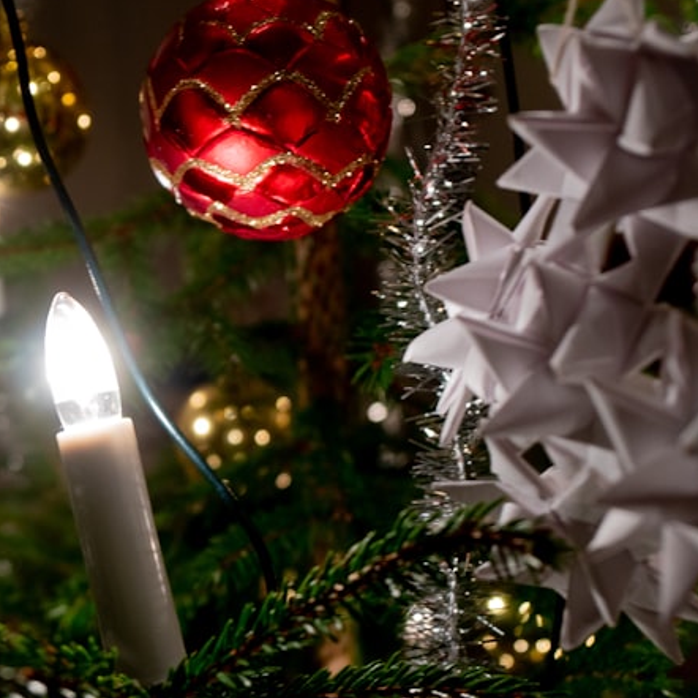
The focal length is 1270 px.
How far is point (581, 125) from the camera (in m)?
0.238
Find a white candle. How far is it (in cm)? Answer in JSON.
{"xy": [109, 498], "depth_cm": 29.8}
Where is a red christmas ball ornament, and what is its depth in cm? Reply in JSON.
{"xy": [264, 109], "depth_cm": 32.2}
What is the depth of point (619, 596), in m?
0.256
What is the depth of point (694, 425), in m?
0.217
